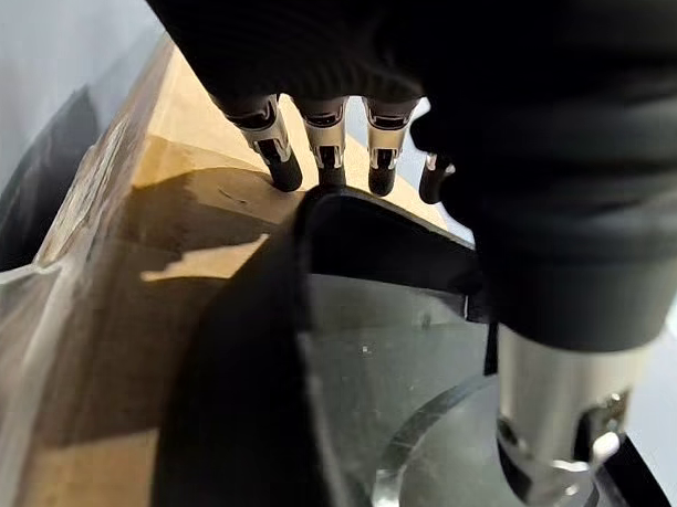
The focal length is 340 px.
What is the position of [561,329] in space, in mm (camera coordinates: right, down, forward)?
(40, 14, 61)

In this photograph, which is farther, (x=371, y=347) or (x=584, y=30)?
(x=371, y=347)

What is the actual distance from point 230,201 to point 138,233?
0.043 metres

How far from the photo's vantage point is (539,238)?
5.5 cm

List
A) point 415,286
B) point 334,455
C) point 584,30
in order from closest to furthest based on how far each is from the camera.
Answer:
point 584,30 < point 334,455 < point 415,286

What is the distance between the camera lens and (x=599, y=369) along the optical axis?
0.062 meters

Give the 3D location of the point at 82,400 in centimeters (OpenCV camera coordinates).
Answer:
(-7.4, 4.3, 10.0)

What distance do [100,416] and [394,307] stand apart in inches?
5.80

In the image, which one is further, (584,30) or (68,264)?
(68,264)

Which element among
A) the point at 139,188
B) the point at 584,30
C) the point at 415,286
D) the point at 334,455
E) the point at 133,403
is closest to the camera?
the point at 584,30

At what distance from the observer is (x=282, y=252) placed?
0.115 meters

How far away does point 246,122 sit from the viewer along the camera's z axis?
0.129 metres

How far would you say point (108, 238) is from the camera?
0.132 meters

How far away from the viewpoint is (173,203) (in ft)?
0.503

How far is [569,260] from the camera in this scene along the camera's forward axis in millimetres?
54

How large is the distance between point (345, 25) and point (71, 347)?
115 mm

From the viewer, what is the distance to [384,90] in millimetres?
95

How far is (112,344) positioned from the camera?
0.370ft

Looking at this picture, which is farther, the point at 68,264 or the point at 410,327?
the point at 410,327

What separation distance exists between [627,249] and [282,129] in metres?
0.126

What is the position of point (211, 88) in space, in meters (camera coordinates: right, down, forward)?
(-0.035, -0.046, 0.101)

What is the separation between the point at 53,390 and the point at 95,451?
2.1 centimetres

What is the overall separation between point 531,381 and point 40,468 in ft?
0.399
